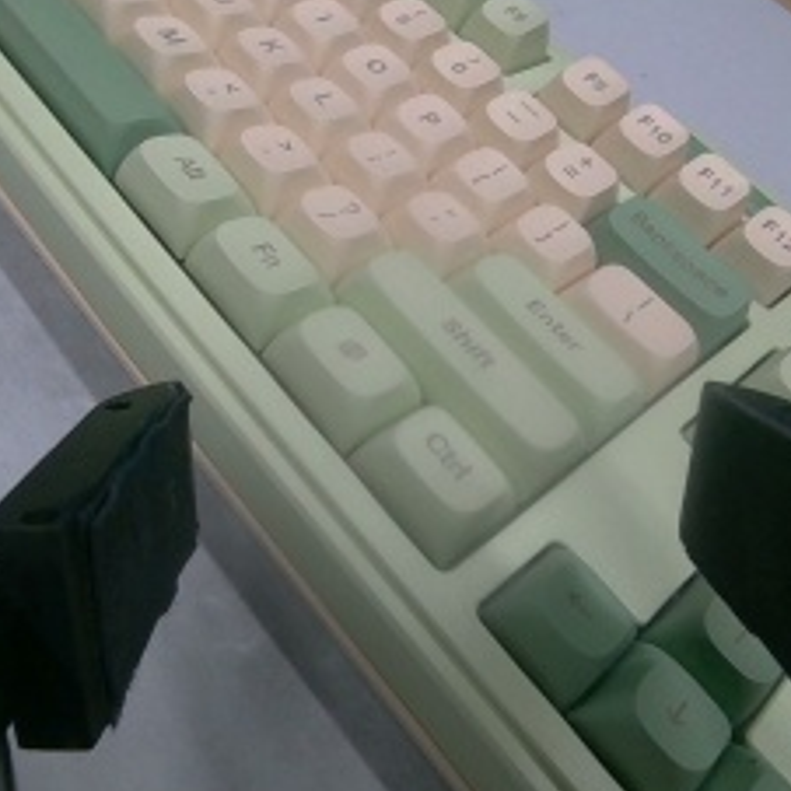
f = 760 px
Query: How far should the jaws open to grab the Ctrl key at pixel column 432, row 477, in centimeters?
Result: 2.1 cm
